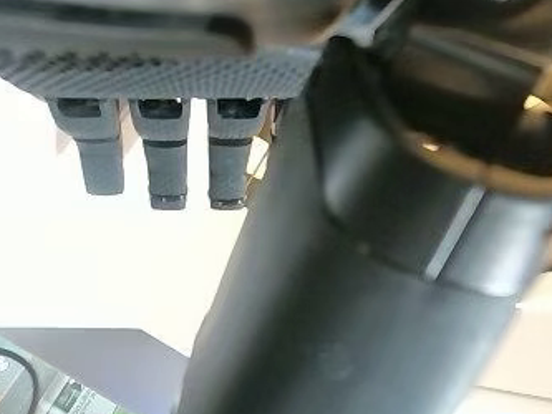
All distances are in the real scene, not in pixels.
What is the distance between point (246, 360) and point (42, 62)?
0.054 m

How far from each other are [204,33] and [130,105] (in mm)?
54

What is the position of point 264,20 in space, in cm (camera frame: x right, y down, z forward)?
(-0.2, -2.2, 6.3)

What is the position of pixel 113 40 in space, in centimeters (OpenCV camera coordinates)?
(-2.2, -2.2, 6.6)

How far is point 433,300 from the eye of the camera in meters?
0.051

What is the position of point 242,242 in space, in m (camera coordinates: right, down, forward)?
(-0.004, 0.004, 0.058)

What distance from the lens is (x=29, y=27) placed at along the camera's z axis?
0.064 meters

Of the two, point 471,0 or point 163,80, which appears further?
point 163,80

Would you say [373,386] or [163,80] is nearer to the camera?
[373,386]

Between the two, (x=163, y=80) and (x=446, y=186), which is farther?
(x=163, y=80)

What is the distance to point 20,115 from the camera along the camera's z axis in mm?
177

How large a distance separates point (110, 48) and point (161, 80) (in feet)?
0.035

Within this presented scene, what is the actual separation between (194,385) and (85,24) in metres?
0.048

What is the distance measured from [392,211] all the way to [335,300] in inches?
0.42

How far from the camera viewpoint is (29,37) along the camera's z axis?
0.066m

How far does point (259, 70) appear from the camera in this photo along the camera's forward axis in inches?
2.92

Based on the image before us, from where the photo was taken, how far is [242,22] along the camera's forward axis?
0.063 meters

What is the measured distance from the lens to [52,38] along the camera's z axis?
0.066 m

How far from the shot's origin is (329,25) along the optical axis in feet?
0.209

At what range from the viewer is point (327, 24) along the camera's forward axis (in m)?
0.064
